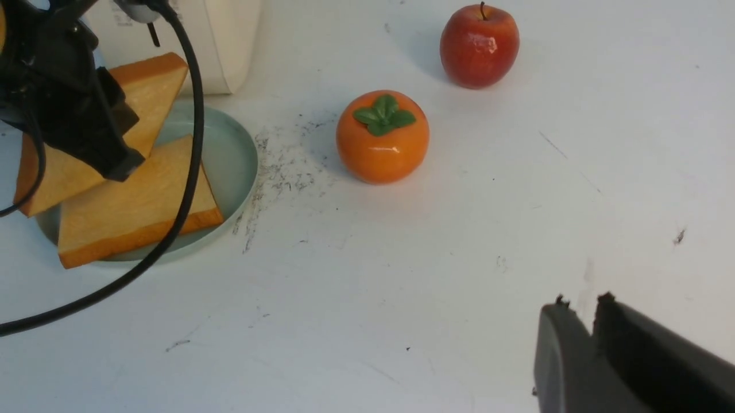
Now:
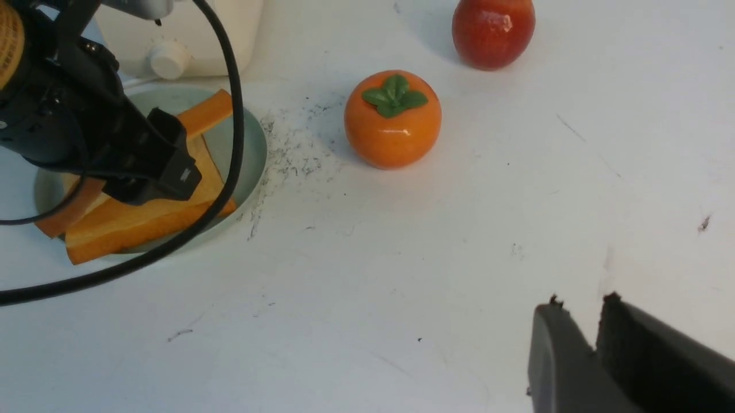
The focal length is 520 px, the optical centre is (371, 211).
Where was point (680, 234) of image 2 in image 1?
[656, 247]
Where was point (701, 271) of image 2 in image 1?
[677, 282]
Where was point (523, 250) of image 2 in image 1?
[508, 263]
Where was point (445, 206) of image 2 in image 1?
[433, 220]
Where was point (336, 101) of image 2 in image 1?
[329, 118]
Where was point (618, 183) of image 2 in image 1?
[598, 198]
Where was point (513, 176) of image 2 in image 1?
[498, 192]
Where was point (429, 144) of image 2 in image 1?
[417, 161]
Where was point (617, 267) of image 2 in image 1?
[597, 278]
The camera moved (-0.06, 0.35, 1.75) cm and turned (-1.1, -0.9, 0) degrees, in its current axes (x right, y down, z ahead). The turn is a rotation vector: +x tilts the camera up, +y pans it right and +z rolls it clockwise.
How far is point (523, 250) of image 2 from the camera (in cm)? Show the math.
Match in image 1: (508, 263)
Lens distortion: small
With the camera's turn undone = (508, 263) rotated by (1.1, 0.9, 0) degrees = (517, 253)
Disparity in x = 517 - 523 = -6 px, too small to triangulate
Estimated depth: about 41.3 cm
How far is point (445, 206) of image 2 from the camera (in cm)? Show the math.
Match in image 1: (433, 220)
Lens distortion: small
With the camera's turn undone = (433, 220) rotated by (1.1, 0.9, 0) degrees = (441, 210)
Disparity in x = 441 - 445 = -4 px, too small to triangulate
Estimated depth: about 44.1 cm
